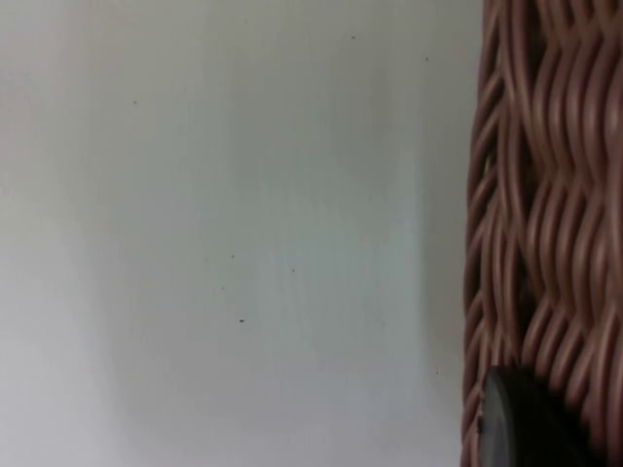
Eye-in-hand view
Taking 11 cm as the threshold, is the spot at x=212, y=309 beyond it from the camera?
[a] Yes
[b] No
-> a
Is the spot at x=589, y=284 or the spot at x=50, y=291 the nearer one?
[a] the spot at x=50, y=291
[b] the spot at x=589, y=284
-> b
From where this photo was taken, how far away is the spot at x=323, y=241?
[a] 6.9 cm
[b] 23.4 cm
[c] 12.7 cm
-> b
